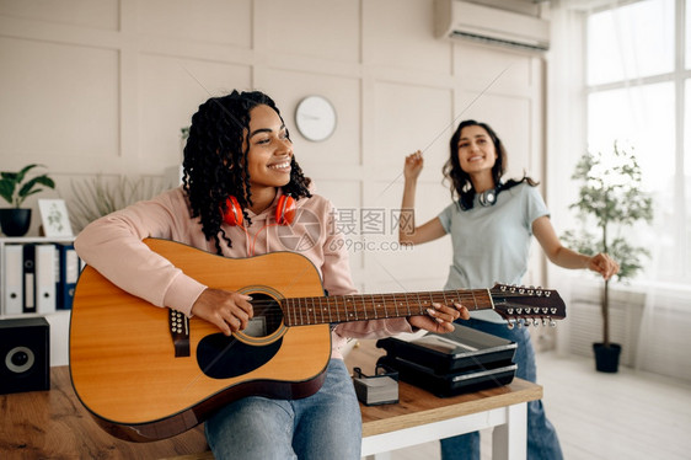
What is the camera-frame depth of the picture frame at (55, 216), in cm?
271.7
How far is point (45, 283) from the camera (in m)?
2.574
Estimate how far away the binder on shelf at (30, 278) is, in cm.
255.7
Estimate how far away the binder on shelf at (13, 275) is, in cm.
251.8
